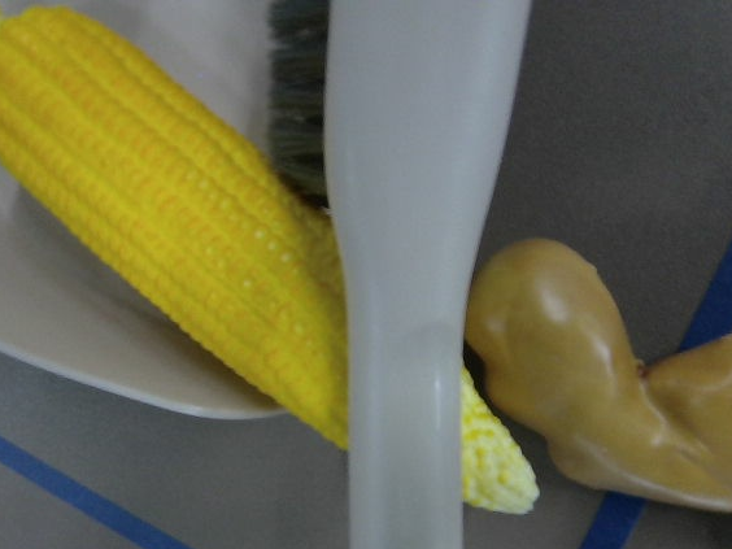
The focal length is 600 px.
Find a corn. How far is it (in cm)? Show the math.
Pixel: (170, 195)
Edge pixels: (108, 263), (227, 126)
Span in pixels = sqrt((227 - 108)**2 + (263 - 126)**2) = 181 px
Real span ~ 4.8 cm
Depth = focal length * real span / span in pixels = 600 * 4.8 / 181 = 15.9 cm
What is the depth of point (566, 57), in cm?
16.5
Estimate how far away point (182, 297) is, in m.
0.151
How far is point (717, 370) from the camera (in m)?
0.140
